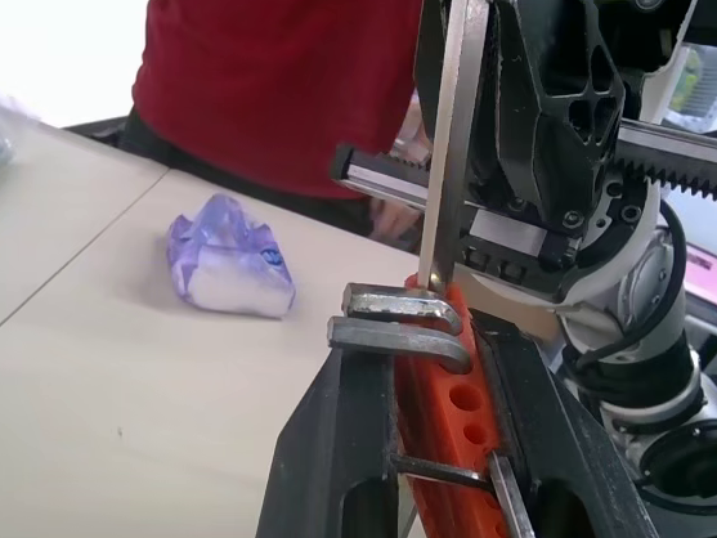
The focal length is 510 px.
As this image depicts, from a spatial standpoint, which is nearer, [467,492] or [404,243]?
[467,492]

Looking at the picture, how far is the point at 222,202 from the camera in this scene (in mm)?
462

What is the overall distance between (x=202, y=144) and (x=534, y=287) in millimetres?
628

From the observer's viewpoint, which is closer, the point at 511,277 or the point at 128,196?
the point at 511,277

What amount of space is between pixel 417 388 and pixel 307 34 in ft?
2.007

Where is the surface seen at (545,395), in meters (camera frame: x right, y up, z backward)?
(0.026, -0.017, -0.068)

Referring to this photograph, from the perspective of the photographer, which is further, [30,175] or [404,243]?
[404,243]

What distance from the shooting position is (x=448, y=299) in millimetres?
88

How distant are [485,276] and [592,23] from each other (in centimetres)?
6.7

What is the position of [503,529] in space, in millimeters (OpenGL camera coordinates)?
(18, -32, -60)

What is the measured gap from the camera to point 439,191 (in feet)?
0.263

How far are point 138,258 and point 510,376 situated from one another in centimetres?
42.4

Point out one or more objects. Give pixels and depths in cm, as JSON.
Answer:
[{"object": "hex key holder", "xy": [444, 417], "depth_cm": 6.9}]

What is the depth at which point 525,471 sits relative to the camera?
2.33 inches

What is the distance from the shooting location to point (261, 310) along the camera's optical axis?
424mm

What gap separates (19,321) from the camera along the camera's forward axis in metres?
0.323

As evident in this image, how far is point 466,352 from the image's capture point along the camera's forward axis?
74 mm

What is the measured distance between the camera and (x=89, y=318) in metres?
0.349
